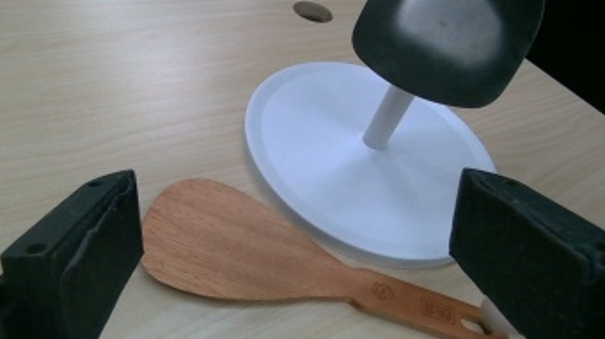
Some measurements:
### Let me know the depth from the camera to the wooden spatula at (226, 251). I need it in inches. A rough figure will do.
9 in.

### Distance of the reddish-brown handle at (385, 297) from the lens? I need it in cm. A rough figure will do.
22 cm.

